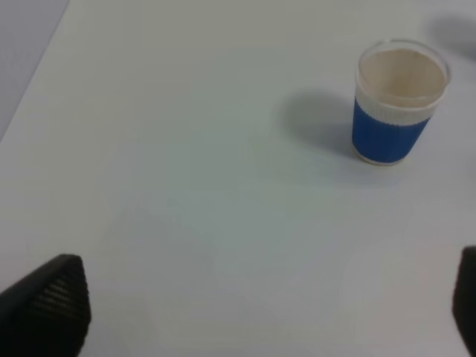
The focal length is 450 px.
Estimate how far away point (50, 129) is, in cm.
48.2
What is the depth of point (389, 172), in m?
0.426
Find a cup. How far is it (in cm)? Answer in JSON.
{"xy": [402, 78], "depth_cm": 37.3}
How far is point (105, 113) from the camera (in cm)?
49.2
